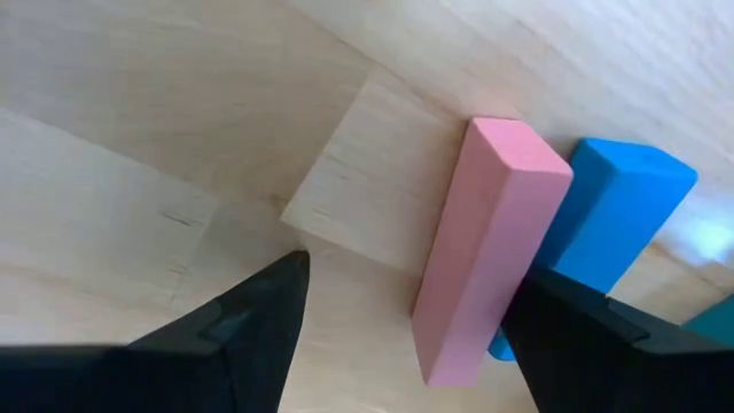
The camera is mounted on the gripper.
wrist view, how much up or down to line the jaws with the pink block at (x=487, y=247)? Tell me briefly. 1.9 cm up relative to the gripper axis.
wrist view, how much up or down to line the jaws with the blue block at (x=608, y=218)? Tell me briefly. 2.1 cm up relative to the gripper axis.
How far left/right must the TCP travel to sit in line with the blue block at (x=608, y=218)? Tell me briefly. Roughly 4.9 cm to the right.
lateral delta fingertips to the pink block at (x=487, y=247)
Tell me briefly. For the pink block at (x=487, y=247): 1.6 cm to the right.
